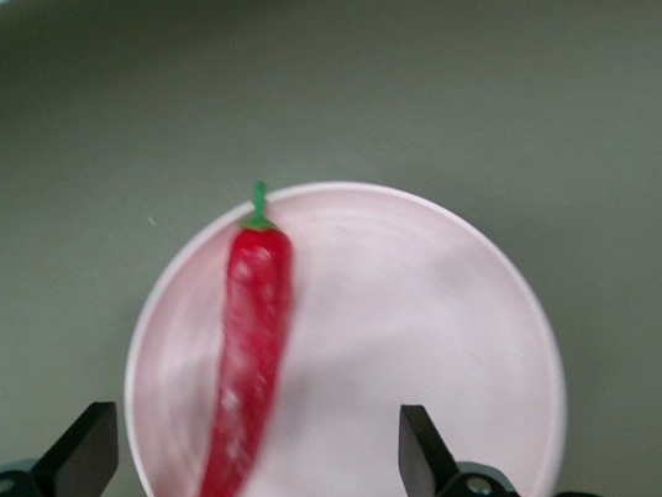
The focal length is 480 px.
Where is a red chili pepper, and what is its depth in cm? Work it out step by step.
Position in the image: (259, 255)
Opposite edges: (221, 352), (280, 361)
Size in the image = √((280 − 221)² + (361 − 352)²) = 60 px
Real size ≈ 2.7 cm
Distance from the camera = focal length × real size / size in the image = 480 × 2.7 / 60 = 21.6 cm
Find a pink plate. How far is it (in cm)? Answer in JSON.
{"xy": [416, 313], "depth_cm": 23.9}
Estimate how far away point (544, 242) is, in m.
0.242
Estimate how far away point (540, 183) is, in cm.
24.5
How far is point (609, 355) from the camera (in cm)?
23.8
